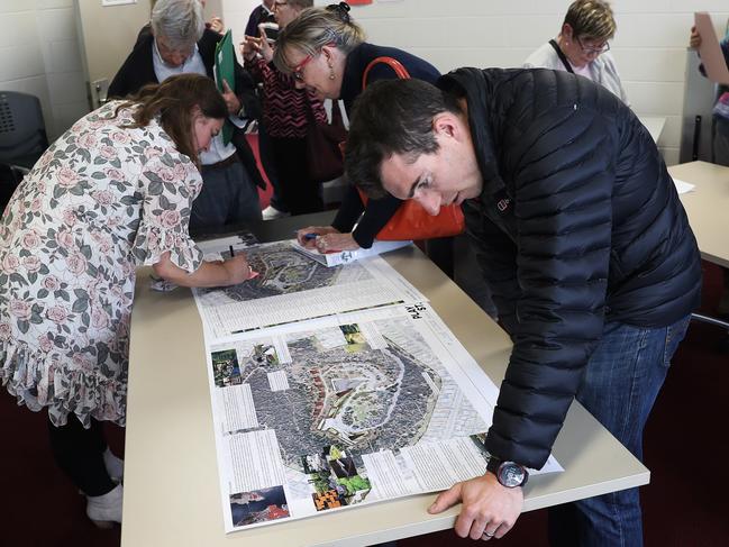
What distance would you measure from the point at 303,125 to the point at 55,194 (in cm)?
190

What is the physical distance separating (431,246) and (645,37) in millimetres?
2607

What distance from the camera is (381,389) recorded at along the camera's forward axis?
1371 millimetres

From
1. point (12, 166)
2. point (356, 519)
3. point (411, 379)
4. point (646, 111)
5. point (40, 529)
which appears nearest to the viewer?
point (356, 519)

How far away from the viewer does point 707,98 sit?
406cm

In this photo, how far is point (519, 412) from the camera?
1.10 metres

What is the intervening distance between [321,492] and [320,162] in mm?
2420

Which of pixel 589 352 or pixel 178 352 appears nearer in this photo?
pixel 589 352

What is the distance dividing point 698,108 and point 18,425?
360 centimetres

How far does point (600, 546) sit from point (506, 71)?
2.93ft

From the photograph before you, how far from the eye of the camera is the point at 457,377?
4.55 ft

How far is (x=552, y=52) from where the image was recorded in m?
3.16

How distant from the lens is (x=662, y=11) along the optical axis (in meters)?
4.03

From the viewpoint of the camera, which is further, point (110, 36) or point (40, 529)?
point (110, 36)

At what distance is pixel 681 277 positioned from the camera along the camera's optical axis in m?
1.33

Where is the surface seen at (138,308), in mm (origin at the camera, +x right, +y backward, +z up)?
(-527, -1794, -81)

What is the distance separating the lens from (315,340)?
156 cm

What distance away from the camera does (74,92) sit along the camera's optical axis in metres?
4.40

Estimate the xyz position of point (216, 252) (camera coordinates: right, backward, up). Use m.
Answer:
(-0.40, -2.08, 0.06)

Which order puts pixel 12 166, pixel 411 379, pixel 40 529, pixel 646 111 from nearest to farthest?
pixel 411 379 → pixel 40 529 → pixel 12 166 → pixel 646 111

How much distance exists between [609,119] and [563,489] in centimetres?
55

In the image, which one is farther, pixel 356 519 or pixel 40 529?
pixel 40 529

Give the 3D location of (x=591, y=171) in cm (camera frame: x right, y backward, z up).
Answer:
(32, -108, 14)
